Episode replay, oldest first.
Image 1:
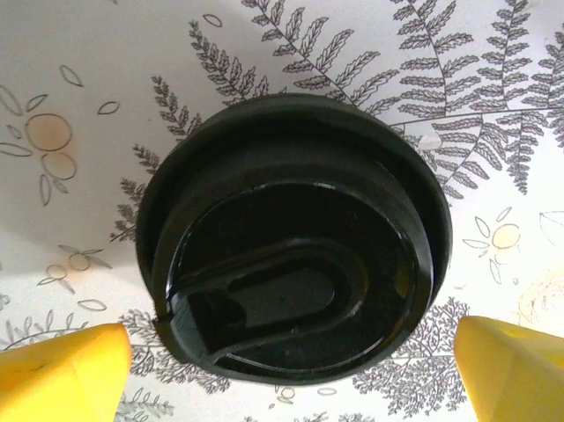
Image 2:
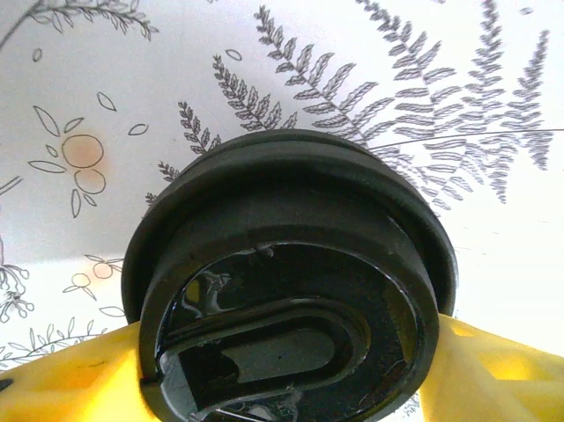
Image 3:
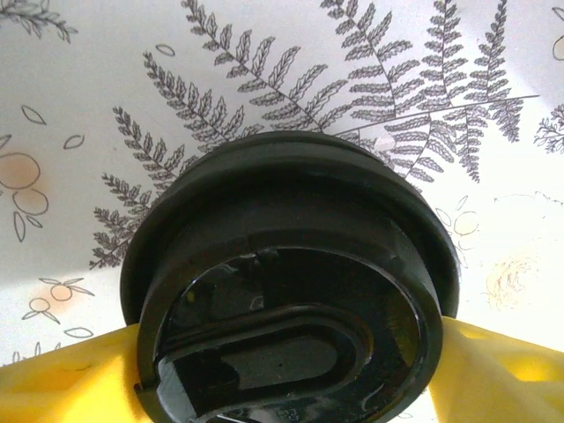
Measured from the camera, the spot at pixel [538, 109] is 12.1 centimeters away.
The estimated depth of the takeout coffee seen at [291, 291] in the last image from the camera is 7.4 centimeters.
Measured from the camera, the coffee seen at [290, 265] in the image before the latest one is 6.9 centimeters away.
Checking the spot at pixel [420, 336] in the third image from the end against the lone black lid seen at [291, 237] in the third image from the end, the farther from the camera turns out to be the spot at pixel [420, 336] in the third image from the end.
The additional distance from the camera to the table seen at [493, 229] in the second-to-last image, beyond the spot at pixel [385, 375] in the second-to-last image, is 5.6 centimeters.
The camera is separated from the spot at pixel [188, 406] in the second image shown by 8.4 centimeters.
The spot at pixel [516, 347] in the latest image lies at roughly 7.2 centimeters from the camera.
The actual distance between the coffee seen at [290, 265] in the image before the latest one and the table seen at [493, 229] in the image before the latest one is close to 10.8 centimeters.
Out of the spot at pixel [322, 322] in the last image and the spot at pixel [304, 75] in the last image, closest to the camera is the spot at pixel [322, 322] in the last image.
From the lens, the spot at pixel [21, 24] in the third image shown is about 9.1 centimeters away.
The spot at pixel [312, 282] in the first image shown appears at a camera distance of 8.4 centimeters.
